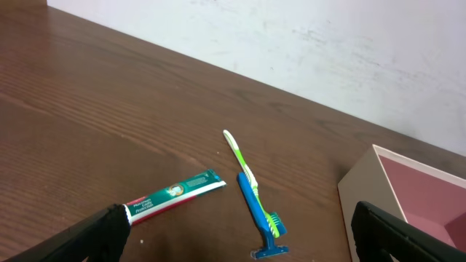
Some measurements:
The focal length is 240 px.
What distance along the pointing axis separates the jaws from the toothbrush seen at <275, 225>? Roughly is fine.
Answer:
About 13 centimetres along the axis.
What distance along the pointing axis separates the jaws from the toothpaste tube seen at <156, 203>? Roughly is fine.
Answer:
About 11 centimetres along the axis.
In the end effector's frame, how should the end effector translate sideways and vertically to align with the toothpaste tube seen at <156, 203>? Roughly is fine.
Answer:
The sideways and vertical offset from the gripper's axis to the toothpaste tube seen at <156, 203> is 8 centimetres to the left and 10 centimetres down.
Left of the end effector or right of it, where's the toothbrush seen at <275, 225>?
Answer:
Pretty sure it's right.
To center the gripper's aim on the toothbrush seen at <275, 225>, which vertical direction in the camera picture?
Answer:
It has to go down to point at the toothbrush seen at <275, 225>.
